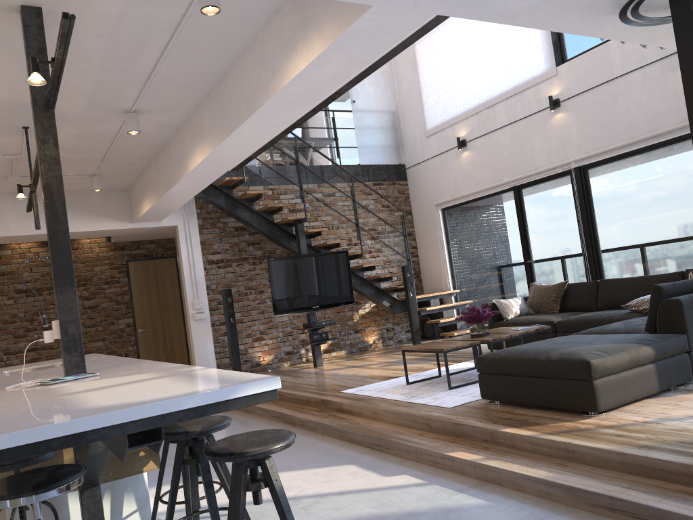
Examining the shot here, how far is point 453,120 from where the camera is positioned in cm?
900

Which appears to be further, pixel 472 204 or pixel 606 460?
pixel 472 204

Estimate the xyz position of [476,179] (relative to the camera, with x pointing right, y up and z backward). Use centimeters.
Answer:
(189, 131, -870)

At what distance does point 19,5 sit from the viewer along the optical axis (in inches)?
124

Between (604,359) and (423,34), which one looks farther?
(423,34)

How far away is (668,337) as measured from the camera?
156 inches

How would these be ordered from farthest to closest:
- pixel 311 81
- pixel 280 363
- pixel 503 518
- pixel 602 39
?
pixel 280 363, pixel 602 39, pixel 311 81, pixel 503 518

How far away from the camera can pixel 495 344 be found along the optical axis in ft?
22.9

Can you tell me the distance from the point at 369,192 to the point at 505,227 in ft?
7.75

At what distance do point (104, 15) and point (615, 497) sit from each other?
3.57m

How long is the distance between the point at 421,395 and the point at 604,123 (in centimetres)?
404

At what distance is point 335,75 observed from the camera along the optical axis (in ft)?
11.7

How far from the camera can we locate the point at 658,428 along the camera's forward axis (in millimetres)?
3153

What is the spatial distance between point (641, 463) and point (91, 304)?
823 cm

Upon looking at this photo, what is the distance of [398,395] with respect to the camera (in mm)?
5136

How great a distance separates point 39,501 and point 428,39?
878 centimetres

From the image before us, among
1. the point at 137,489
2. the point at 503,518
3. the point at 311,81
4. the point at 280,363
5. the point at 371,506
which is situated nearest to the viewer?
the point at 503,518

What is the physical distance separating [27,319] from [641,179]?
8298mm

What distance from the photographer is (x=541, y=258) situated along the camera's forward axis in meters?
7.93

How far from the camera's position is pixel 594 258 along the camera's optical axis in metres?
7.20

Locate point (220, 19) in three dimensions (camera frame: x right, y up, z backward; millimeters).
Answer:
(-760, 1501, -3616)

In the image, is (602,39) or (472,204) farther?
(472,204)

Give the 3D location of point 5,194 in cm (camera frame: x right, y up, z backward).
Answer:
(-405, 89, -714)
